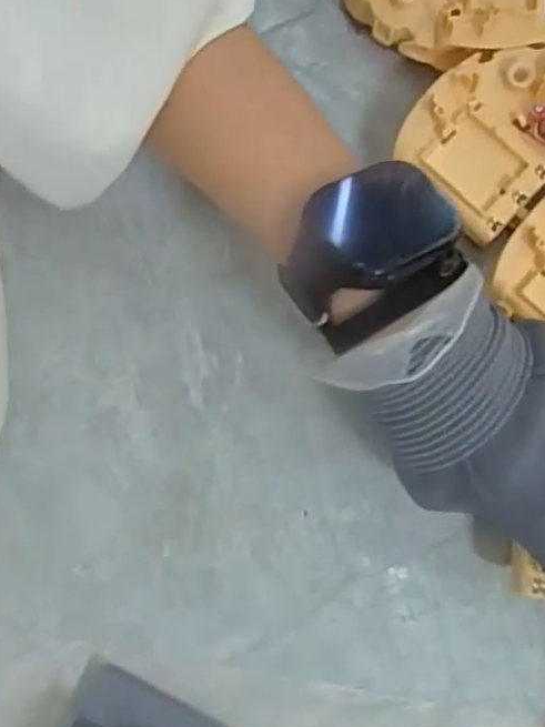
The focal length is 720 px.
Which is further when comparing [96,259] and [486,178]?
[96,259]

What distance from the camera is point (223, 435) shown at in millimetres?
337

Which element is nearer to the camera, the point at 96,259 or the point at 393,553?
the point at 393,553

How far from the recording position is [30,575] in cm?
34.1

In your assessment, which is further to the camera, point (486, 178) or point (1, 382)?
point (1, 382)

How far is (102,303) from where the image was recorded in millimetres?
355

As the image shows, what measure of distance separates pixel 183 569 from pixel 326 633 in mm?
68

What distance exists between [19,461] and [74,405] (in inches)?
1.32

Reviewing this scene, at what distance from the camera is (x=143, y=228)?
1.174 ft

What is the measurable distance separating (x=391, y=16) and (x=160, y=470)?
9.29 inches

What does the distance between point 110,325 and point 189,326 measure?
3.7cm

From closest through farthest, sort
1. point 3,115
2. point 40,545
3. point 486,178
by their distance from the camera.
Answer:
point 3,115
point 486,178
point 40,545

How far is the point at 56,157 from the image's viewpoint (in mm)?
251

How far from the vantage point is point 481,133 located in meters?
0.31

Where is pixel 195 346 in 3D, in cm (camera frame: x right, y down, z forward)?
(-3.5, -0.9, 34.8)

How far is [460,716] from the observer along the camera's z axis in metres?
0.31

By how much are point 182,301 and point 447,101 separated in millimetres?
155

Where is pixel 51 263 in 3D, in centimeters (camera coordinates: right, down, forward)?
(-10.3, -4.9, 36.0)

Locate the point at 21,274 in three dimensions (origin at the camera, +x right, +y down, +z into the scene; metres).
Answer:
(-0.116, -0.043, 0.359)

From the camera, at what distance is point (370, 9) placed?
0.34m

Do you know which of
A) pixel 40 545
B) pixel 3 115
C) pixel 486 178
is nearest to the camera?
pixel 3 115

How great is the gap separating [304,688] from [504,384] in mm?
162

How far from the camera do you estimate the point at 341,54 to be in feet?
1.18
